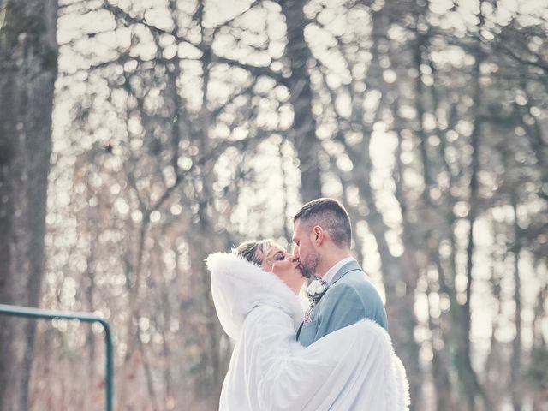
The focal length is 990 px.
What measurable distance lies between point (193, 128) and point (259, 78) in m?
1.05

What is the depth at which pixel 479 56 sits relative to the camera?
1044 cm

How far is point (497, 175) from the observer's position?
14.0 metres

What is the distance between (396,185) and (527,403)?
669 centimetres

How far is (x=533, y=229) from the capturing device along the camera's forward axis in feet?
41.2

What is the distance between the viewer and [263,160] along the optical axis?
12.4 meters

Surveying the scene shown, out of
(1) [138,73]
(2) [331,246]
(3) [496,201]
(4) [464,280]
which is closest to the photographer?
(2) [331,246]

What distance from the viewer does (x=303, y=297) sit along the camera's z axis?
5551 mm

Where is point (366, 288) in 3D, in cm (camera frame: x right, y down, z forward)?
(44, 39, 465)

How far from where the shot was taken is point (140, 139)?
12188mm

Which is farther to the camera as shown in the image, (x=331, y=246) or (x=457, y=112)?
(x=457, y=112)

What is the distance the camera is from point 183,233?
13.0 meters

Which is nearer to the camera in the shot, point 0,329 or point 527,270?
point 0,329

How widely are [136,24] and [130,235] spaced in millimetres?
3624

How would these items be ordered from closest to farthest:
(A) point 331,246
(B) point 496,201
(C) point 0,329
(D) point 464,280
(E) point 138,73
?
(A) point 331,246 < (C) point 0,329 < (E) point 138,73 < (B) point 496,201 < (D) point 464,280

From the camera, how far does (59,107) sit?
11719mm

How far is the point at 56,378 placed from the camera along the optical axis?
41.7ft

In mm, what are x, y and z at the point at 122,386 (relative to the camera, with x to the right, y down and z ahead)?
(-1911, 2291, 12484)

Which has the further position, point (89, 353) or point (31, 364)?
point (89, 353)

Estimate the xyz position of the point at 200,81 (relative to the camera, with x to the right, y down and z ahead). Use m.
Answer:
(-0.87, -1.47, 11.71)

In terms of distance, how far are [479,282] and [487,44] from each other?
1129 cm

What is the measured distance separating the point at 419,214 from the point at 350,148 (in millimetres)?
1517

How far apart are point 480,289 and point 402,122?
7.62 m
